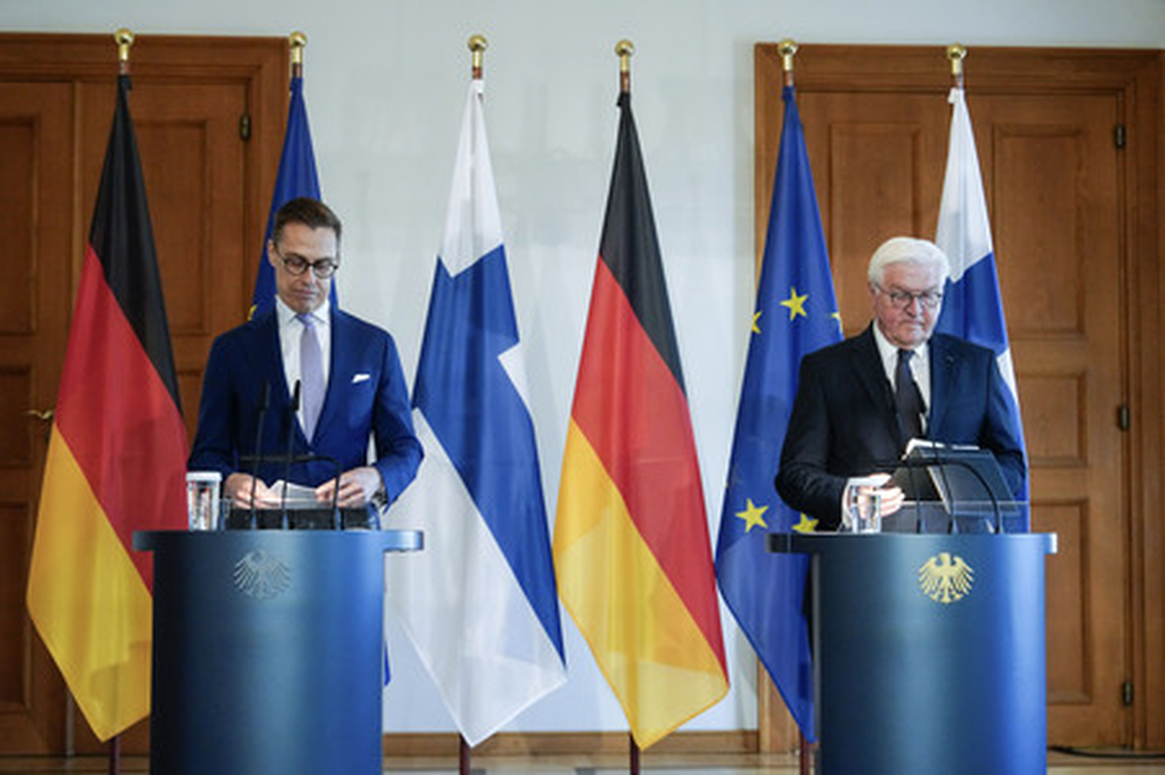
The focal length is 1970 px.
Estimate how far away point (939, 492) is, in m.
4.005
